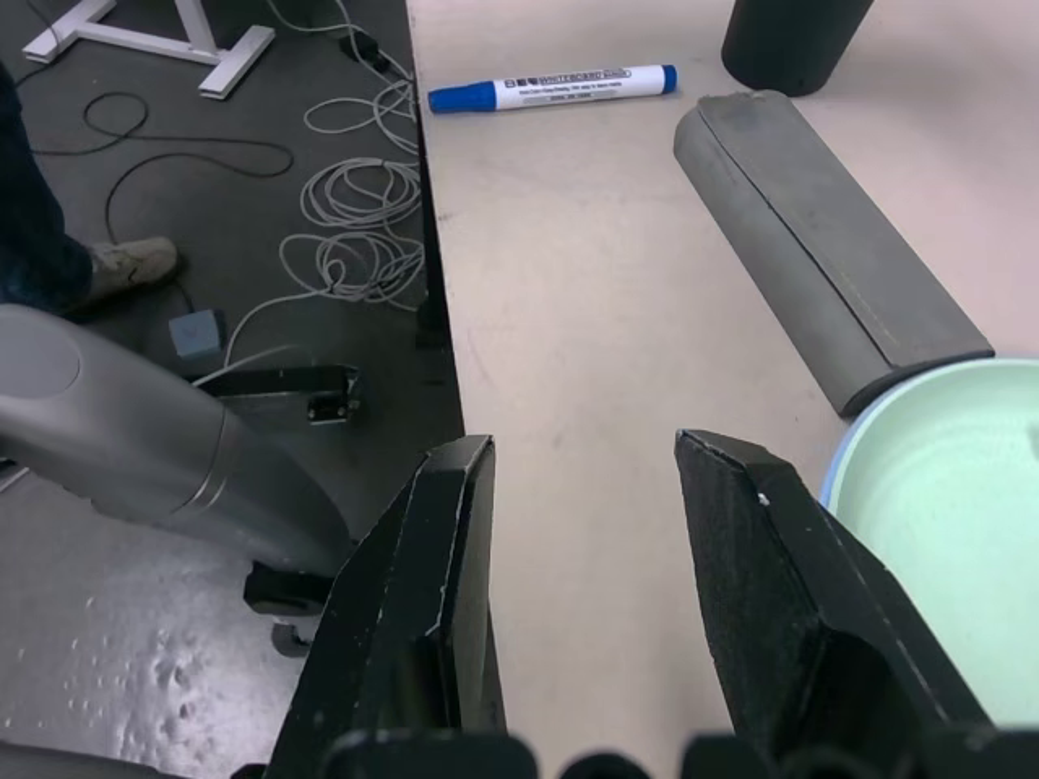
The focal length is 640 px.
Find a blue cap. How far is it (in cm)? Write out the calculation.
Pixel: (478, 96)
Edges: (429, 98), (495, 96)
Span in pixels = sqrt((495 - 429)**2 + (98 - 96)**2) = 66 px
Physical span ~ 2.8 cm
Distance = focal length * physical span / span in pixels = 640 * 2.8 / 66 = 27.2 cm
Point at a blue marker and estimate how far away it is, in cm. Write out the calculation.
Pixel: (651, 80)
Edges: (429, 102), (676, 77)
Span in pixels = sqrt((676 - 429)**2 + (102 - 77)**2) = 248 px
Physical span ~ 11.1 cm
Distance = focal length * physical span / span in pixels = 640 * 11.1 / 248 = 28.6 cm
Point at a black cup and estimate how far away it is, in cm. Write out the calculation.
Pixel: (784, 47)
Edges: (723, 48), (844, 48)
Span in pixels = 844 - 723 = 121 px
Physical span ~ 5.3 cm
Distance = focal length * physical span / span in pixels = 640 * 5.3 / 121 = 28.0 cm
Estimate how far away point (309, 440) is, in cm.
92.0
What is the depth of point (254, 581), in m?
0.595
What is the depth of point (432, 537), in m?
0.068
